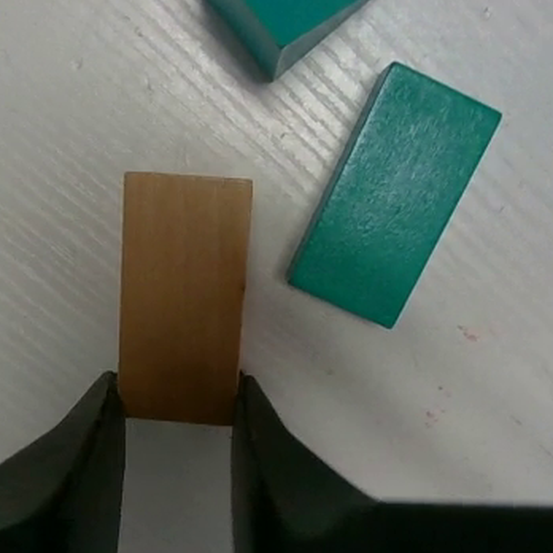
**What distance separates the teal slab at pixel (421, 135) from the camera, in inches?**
about 4.9 inches

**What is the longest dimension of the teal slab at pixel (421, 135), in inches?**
about 1.9 inches

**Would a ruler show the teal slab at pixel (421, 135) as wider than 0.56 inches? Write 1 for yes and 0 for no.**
1

